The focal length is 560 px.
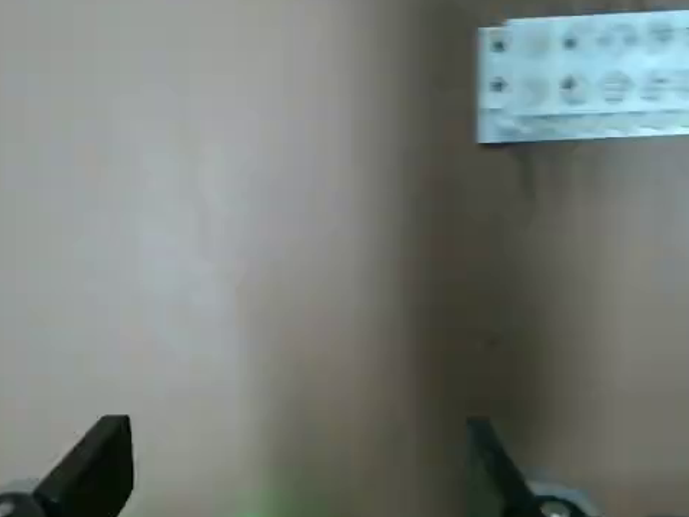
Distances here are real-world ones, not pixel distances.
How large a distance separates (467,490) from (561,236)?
1.016ft

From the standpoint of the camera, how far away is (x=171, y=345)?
0.588 metres

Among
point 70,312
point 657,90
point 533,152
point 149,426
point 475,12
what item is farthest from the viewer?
point 149,426

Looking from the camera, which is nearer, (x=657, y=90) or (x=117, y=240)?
(x=657, y=90)

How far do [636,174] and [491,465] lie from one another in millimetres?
494

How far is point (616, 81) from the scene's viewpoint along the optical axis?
409 millimetres

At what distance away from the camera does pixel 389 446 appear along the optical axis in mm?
626

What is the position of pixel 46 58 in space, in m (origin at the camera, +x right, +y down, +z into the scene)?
(-0.271, -0.182, 0.495)

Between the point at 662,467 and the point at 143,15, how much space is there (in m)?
0.708

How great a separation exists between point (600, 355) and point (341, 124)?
35.7 centimetres

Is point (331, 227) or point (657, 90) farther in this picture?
point (331, 227)

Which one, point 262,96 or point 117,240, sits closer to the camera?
point 262,96

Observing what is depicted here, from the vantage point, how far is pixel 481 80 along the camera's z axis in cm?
49.7

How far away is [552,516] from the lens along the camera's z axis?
9.5 cm

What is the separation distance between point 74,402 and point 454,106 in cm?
50.7

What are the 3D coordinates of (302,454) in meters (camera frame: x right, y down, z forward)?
(-0.047, 0.219, 0.631)

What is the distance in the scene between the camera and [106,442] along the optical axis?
125 millimetres

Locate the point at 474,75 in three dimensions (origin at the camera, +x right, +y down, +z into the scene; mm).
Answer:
(116, -164, 499)

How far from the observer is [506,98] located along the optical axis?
19.36 inches

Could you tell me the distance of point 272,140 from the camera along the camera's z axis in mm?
519

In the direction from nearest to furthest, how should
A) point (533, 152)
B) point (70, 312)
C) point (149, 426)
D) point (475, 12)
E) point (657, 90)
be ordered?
point (657, 90)
point (475, 12)
point (533, 152)
point (70, 312)
point (149, 426)

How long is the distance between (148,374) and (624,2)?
0.582 meters

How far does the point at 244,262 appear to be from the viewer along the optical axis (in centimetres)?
55.8
